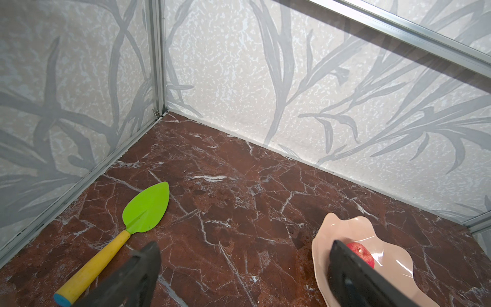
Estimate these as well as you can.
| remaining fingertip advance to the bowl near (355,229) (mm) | 221 |
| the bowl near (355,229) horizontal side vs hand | right |
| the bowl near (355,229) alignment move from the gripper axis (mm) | 264 to the right; 244 down |
